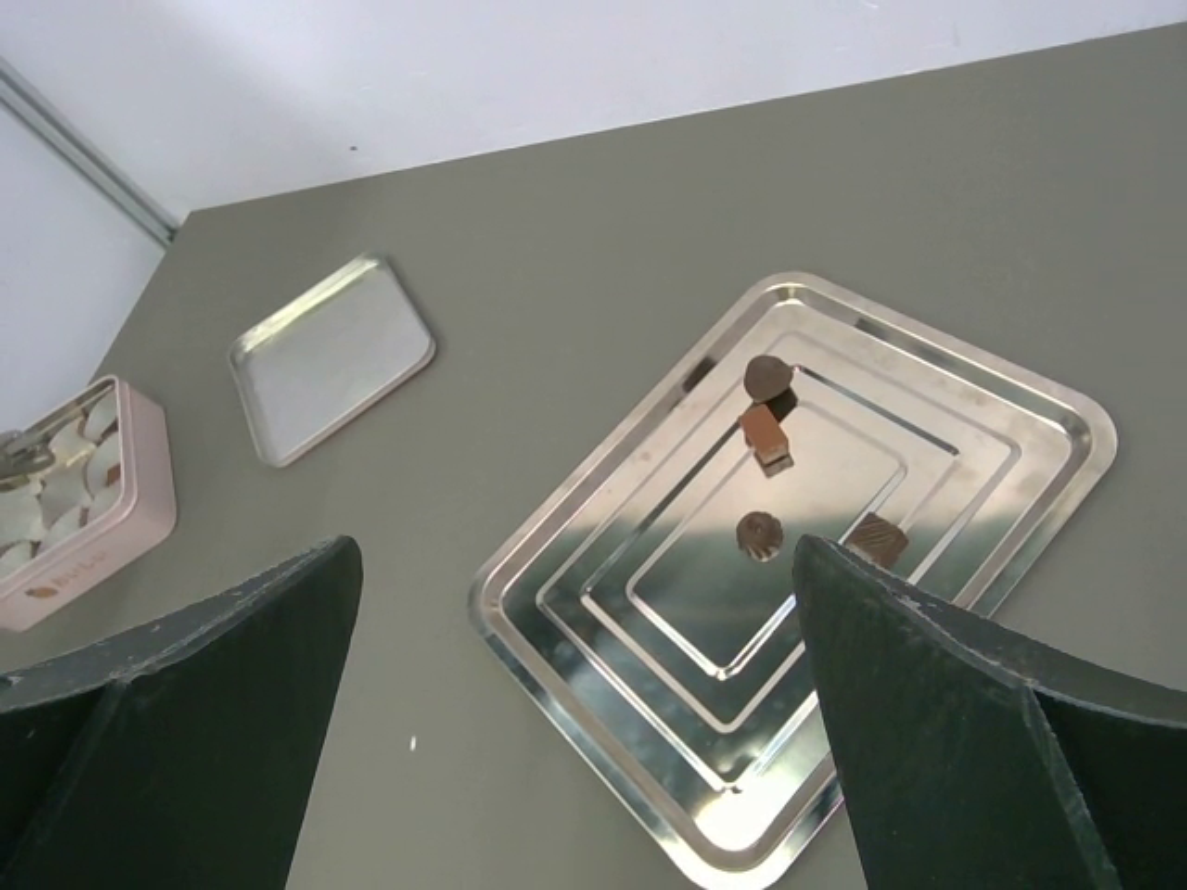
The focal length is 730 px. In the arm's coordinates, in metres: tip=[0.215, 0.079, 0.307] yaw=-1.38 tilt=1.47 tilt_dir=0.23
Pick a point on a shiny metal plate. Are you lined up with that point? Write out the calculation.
Shiny metal plate: at (650, 635)
Spot straight below the gripper: (767, 784)
Offset right in the picture ≈ -0.059 m
Offset up in the picture ≈ 0.089 m
Picture right, in the arm's axes = (cos(yaw), sin(yaw)) = (cos(-1.38), sin(-1.38)) = (0.190, -0.982)
Picture up, in the arm's axes = (-sin(yaw), cos(yaw)) = (0.982, 0.190)
Move = offset right * picture right + offset up * picture up = -0.059 * (0.190, -0.982) + 0.089 * (0.982, 0.190) = (0.076, 0.075) m
New position = tip + move = (0.215, 0.079) + (0.076, 0.075) = (0.291, 0.154) m
Distance to move = sqrt(0.076^2 + 0.075^2) = 0.107 m
Lined up (within 0.02 m)? 0.107 >= 0.02, so no
